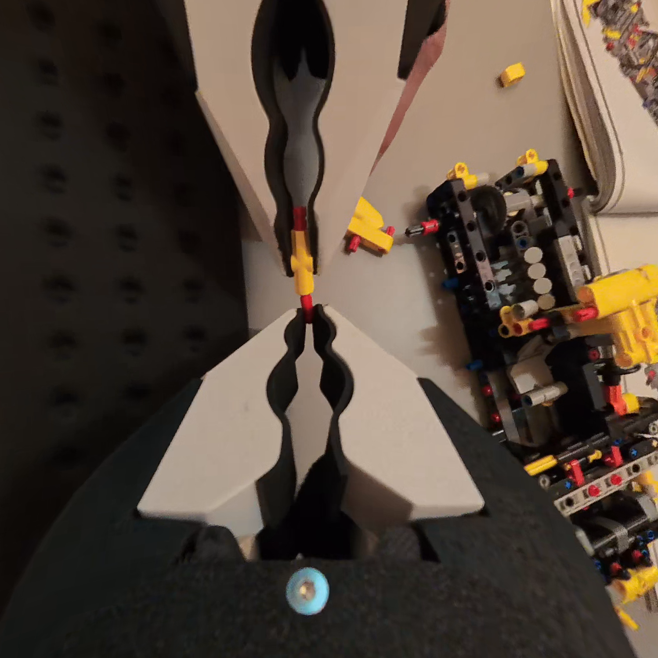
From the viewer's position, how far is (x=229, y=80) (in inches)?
4.29

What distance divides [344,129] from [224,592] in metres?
0.116

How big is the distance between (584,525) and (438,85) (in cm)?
27.0

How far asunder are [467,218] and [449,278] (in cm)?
3.5

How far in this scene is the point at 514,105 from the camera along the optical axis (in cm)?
24.1

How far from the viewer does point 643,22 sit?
0.911ft

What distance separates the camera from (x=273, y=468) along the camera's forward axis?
0.227 ft

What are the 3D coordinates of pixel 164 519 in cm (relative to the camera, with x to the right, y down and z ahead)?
(-2.9, 3.4, 6.0)

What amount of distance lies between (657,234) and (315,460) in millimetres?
279

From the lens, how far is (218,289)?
156mm

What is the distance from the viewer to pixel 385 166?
20.9 centimetres

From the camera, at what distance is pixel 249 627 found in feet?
0.143

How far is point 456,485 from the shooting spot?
6.7 centimetres

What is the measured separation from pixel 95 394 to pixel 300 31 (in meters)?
0.151

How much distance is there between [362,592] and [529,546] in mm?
30

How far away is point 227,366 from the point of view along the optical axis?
9.8 centimetres

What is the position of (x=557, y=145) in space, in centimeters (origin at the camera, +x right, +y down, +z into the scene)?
(14.9, -12.0, 24.8)

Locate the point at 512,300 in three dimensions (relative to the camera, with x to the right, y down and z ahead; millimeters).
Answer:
(102, -15, 205)
